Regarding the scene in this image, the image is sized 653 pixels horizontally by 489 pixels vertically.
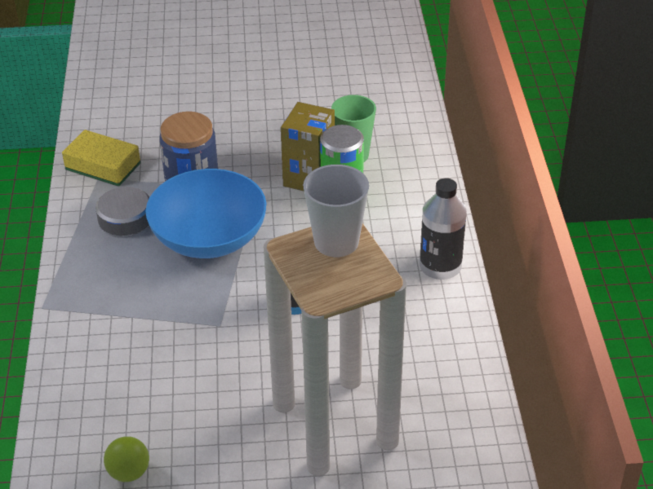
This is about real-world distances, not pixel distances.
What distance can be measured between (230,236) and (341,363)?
1.121 feet

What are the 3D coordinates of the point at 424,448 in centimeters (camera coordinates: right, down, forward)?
(12.6, 26.3, 160.7)

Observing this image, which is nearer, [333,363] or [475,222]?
[333,363]

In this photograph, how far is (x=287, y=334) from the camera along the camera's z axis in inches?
61.28

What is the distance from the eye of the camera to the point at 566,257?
168.5 centimetres

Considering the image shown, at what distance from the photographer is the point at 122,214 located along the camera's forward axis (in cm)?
189.5

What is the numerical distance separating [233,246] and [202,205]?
0.15 m

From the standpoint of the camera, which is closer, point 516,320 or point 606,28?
point 516,320

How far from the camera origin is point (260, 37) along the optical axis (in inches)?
91.02

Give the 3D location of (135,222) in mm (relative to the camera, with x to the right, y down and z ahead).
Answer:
(-289, -33, 1896)

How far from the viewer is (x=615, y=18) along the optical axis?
2592 millimetres

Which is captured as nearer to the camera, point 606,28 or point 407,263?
point 407,263

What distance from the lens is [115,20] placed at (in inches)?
92.89

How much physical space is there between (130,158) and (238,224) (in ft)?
0.74

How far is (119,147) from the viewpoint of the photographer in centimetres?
201.2

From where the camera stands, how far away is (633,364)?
8.682ft

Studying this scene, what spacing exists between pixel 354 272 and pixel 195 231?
0.53 metres
